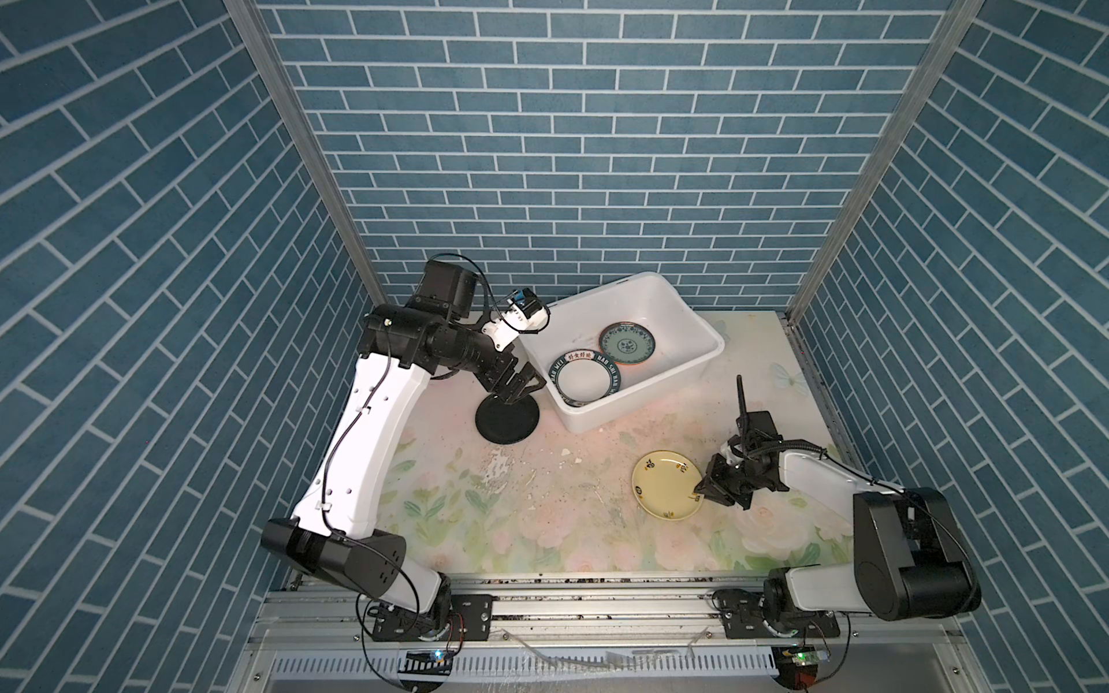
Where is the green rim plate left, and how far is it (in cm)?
(582, 378), 106.8 cm
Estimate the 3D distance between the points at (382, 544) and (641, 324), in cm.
90.5
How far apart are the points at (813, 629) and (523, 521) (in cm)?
55.3
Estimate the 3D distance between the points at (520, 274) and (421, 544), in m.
0.69
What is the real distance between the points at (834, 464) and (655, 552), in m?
0.39
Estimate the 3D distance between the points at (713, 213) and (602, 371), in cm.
46.8
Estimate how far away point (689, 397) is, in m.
1.06
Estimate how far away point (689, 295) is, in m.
1.22
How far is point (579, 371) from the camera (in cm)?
108.2
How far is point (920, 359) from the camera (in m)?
0.82
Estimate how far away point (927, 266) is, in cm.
80.5
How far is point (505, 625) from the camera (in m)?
0.75
